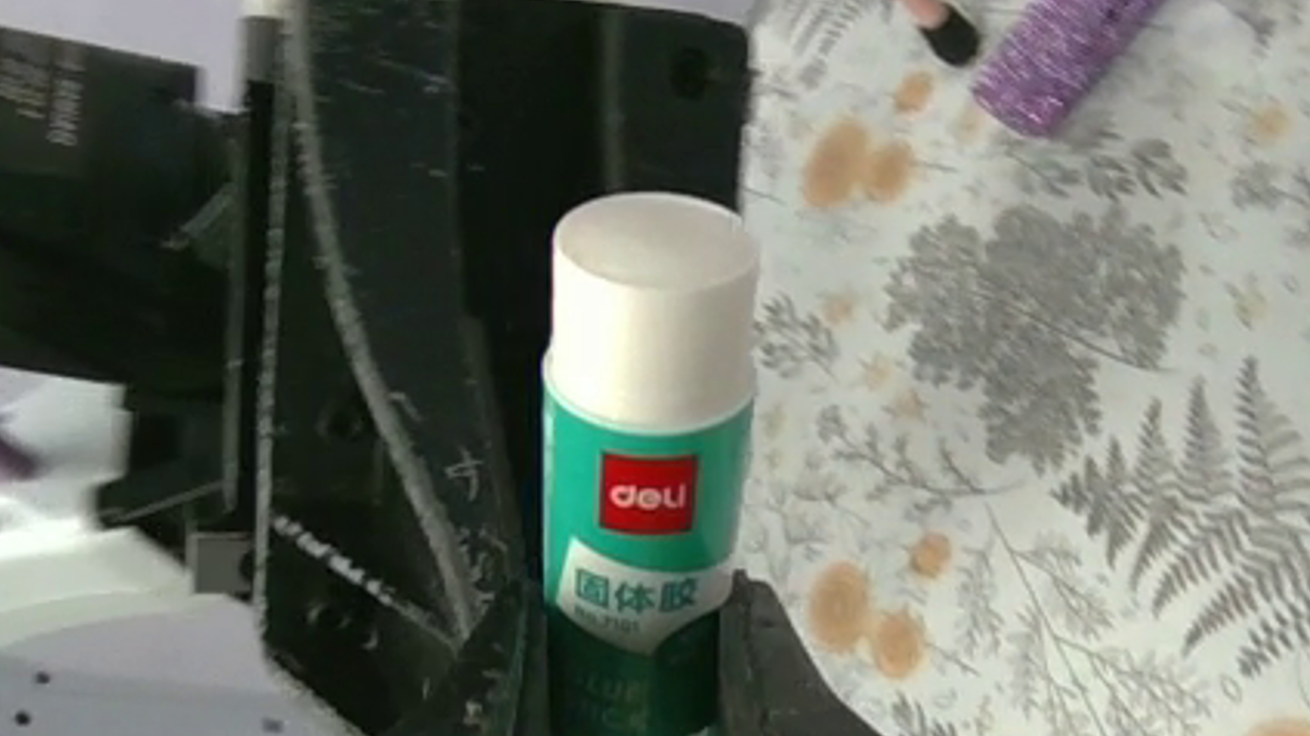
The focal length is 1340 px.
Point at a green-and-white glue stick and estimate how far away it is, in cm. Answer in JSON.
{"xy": [653, 289], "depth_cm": 10.7}
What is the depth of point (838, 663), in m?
0.578
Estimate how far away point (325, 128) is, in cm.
17.2
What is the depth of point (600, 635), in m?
0.129
